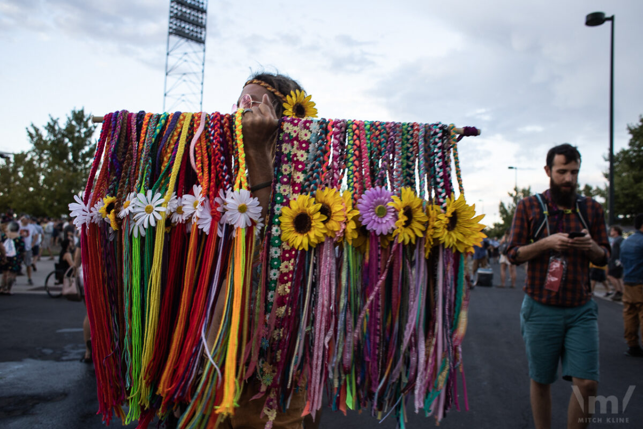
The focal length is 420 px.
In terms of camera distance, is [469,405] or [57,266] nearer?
[469,405]

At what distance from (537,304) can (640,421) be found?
1.80 metres

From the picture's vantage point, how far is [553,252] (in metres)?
2.63

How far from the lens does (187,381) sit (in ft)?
4.38

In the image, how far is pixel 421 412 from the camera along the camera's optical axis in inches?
142

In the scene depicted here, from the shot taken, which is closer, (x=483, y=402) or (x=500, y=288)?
(x=483, y=402)

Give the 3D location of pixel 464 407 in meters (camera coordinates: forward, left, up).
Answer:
(3.71, -1.25, -1.69)

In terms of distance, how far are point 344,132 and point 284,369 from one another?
0.83 meters

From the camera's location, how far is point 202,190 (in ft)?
4.58

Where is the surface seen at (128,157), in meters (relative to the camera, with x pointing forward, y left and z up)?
(1.48, 0.68, 0.20)

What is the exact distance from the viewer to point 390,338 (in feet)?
4.64

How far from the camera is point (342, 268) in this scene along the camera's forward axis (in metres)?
1.42

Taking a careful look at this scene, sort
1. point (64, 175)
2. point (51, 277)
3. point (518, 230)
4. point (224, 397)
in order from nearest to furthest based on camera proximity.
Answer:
point (224, 397)
point (518, 230)
point (51, 277)
point (64, 175)

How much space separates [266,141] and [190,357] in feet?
2.51

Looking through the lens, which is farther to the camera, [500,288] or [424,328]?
[500,288]

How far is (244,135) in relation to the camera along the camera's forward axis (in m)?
1.47

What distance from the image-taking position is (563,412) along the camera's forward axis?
355 centimetres

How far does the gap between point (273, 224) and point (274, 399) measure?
57 centimetres

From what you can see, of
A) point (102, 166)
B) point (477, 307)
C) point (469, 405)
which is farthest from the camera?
point (477, 307)

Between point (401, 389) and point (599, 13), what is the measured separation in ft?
38.9

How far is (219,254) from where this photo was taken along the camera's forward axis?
4.54 feet

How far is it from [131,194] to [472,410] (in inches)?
133

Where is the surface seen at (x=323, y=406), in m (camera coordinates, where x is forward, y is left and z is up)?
(3.65, -0.02, -1.66)
